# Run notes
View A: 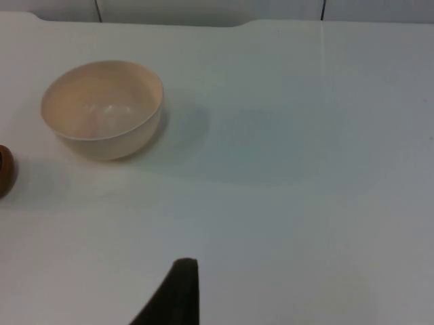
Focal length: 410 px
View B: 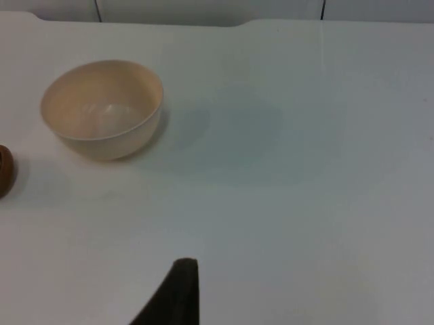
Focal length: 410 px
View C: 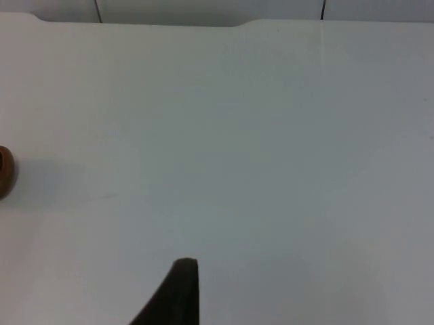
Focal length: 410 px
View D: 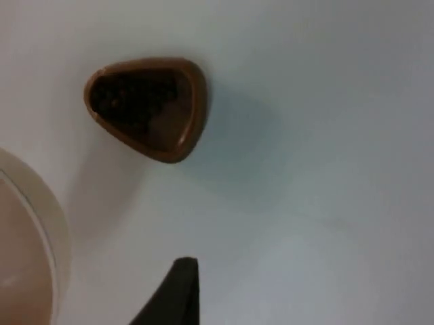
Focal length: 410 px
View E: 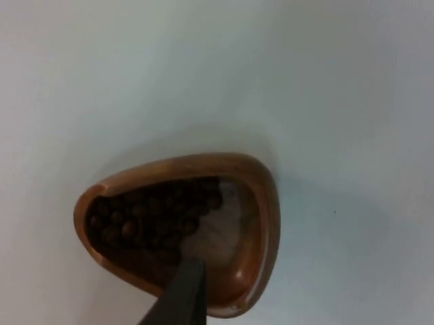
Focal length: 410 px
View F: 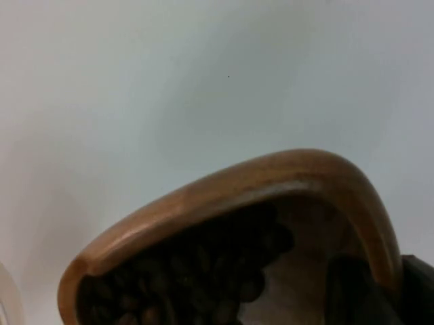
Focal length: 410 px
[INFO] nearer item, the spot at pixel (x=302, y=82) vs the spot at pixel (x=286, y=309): the spot at pixel (x=286, y=309)
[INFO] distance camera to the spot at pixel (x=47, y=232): 35.9 centimetres
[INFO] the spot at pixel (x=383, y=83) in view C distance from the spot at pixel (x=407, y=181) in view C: 18.2 centimetres
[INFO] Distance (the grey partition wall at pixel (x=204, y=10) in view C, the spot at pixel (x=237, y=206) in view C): 41.3 centimetres
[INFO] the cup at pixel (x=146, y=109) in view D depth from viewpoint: 31.6 centimetres
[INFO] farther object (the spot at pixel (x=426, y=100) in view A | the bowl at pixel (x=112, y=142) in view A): the spot at pixel (x=426, y=100) in view A
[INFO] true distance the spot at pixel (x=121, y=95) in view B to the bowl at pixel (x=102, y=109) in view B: 3.4 centimetres
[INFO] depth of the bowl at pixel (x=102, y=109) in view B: 56.8 centimetres
